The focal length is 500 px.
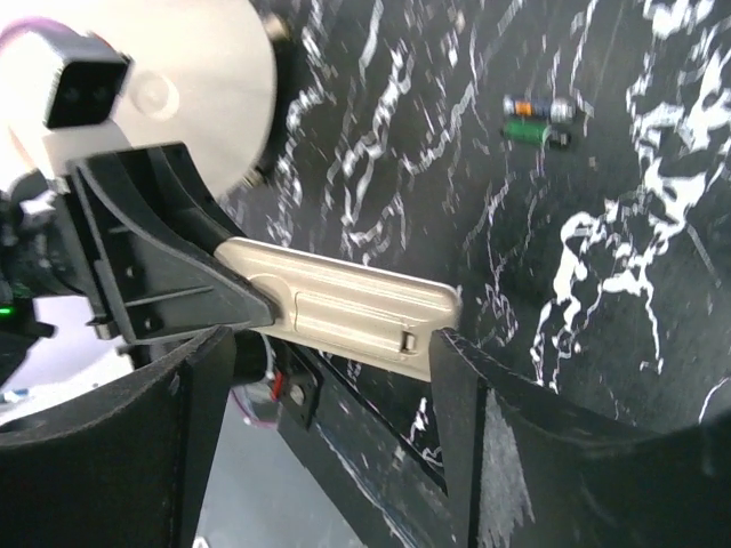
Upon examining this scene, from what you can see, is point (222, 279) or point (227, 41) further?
point (227, 41)

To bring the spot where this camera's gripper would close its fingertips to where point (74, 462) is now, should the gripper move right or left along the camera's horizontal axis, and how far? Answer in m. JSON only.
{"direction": "left", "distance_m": 0.026}

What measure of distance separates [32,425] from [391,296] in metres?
0.167

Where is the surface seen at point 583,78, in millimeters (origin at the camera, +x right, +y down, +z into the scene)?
(117, -106, 269)

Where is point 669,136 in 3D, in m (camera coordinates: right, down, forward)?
(0.146, -0.066, 0.239)

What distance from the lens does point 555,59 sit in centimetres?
28.1

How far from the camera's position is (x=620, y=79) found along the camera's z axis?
0.254m

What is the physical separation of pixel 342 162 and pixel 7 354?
0.290 meters

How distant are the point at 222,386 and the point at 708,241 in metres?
0.223

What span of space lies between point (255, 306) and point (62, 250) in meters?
0.122

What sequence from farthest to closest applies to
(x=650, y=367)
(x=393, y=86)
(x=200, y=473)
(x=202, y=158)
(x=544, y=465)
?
1. (x=202, y=158)
2. (x=393, y=86)
3. (x=650, y=367)
4. (x=200, y=473)
5. (x=544, y=465)

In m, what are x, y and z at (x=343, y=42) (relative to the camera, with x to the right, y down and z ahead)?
(-0.019, -0.200, 0.428)

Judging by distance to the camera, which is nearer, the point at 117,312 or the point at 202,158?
the point at 117,312

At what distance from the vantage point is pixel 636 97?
0.818 ft

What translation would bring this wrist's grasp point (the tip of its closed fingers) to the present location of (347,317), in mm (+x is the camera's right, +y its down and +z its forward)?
(2, 2, 90)

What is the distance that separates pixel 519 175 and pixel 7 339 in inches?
13.25

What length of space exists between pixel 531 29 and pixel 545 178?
3.47 inches

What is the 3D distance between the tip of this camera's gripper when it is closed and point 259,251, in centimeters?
11.7

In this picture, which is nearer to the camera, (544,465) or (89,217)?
(544,465)

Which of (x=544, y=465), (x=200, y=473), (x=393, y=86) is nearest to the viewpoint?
(x=544, y=465)

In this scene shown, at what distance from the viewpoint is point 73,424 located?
0.073 metres

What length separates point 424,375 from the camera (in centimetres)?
23.2

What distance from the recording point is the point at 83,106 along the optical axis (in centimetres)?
25.4

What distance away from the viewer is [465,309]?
1.122ft

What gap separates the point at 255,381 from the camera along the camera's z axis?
1.766 feet

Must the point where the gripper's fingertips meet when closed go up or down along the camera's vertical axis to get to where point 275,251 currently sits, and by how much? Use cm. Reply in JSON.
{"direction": "up", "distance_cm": 3.1}

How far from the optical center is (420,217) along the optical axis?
370 millimetres
